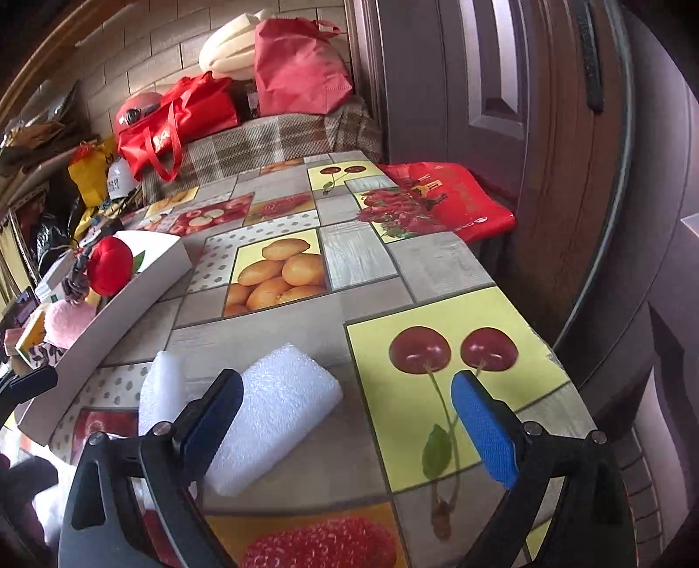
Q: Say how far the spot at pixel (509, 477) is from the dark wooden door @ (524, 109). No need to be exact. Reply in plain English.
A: About 55 centimetres apart.
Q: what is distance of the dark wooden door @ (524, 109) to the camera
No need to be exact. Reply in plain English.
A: It's 32 centimetres away.
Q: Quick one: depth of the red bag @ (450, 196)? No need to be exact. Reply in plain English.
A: Estimated at 56 centimetres.
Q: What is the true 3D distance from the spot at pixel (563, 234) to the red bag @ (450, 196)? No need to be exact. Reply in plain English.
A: That's roughly 38 centimetres.
